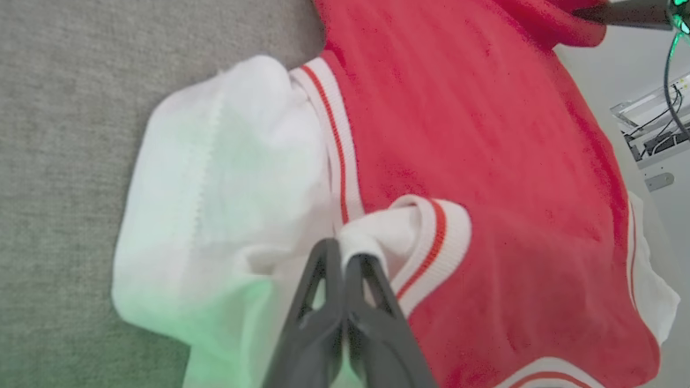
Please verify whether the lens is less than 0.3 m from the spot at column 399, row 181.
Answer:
yes
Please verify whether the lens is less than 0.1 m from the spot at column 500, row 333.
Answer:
no
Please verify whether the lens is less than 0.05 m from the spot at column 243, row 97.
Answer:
no
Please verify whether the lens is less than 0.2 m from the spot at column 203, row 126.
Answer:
yes
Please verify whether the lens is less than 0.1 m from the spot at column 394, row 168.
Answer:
no
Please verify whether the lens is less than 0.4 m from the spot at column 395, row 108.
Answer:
yes
